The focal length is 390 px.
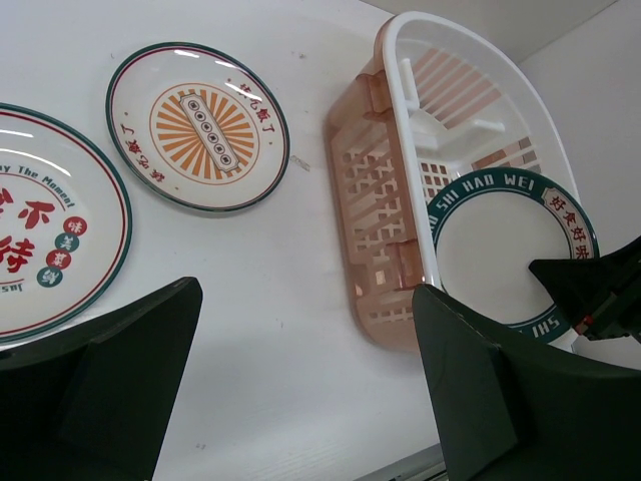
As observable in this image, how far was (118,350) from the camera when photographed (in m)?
0.092

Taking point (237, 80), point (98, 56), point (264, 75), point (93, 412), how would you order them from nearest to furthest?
point (93, 412) < point (98, 56) < point (237, 80) < point (264, 75)

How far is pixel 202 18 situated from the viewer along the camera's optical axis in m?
0.482

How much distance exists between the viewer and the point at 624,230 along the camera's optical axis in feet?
2.419

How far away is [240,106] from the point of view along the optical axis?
47.4cm

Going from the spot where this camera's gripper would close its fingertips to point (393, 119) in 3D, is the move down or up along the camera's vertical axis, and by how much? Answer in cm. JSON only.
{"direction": "up", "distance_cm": 13.8}

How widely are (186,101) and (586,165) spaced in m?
0.774

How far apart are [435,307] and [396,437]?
1.399ft

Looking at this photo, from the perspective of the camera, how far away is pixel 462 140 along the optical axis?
59.5 cm

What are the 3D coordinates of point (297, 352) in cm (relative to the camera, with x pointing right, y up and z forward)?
(-2.5, -12.1, 44.1)

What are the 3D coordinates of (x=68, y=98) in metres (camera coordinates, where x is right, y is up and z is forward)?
(-0.243, 0.141, 0.376)

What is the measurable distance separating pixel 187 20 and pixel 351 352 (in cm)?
44.6

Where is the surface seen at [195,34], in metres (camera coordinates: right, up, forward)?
(-0.150, 0.253, 0.470)

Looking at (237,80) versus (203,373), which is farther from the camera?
(237,80)

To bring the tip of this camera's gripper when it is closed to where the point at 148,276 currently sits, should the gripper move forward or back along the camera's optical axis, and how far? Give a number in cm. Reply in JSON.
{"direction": "forward", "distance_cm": 22.7}

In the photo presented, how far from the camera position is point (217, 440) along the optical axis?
37.4cm

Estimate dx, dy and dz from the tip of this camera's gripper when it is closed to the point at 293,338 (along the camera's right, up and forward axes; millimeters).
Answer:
(-24, -89, 294)

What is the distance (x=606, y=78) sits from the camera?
759mm

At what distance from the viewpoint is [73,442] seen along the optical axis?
0.076 m

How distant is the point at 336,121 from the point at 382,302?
0.802ft

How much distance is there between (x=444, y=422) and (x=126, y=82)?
0.425 meters

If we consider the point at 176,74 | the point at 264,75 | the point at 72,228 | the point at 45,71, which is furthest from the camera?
the point at 264,75

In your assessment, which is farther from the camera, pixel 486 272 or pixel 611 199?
pixel 611 199

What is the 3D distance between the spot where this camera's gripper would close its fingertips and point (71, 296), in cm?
28.0

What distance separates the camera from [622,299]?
30.9cm

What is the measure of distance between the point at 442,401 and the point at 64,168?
0.378 metres

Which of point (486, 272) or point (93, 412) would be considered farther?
point (486, 272)
